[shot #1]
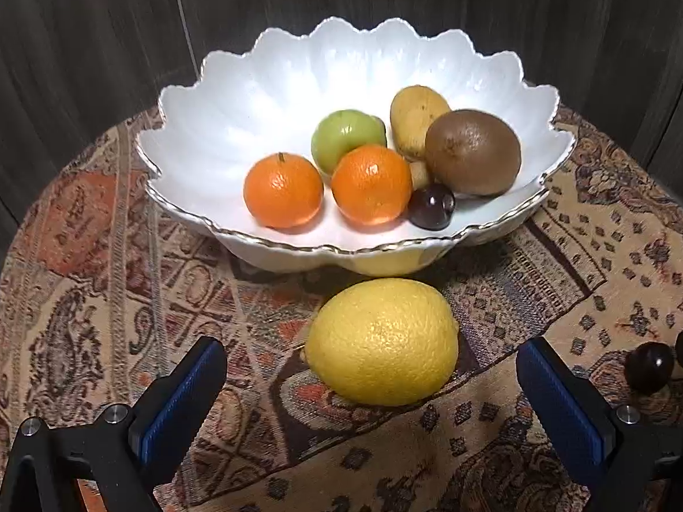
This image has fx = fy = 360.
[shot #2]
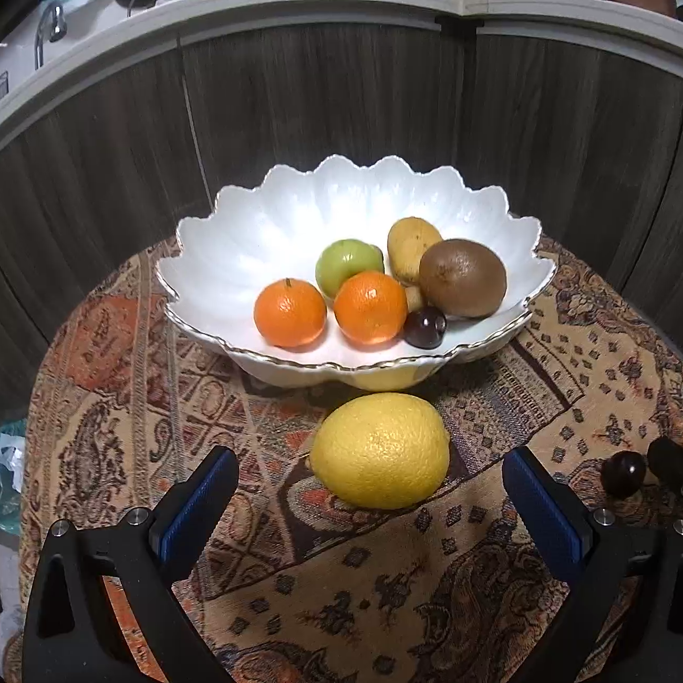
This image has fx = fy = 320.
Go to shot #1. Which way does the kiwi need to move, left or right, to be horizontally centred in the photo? left
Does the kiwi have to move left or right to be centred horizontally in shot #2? left
